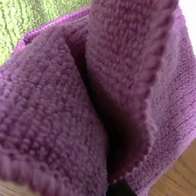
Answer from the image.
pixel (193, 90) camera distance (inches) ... 4.3
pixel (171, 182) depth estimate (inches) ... 8.7
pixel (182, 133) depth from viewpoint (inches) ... 4.4
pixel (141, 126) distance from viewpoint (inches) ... 2.5
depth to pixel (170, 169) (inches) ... 8.8
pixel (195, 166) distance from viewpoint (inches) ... 9.4
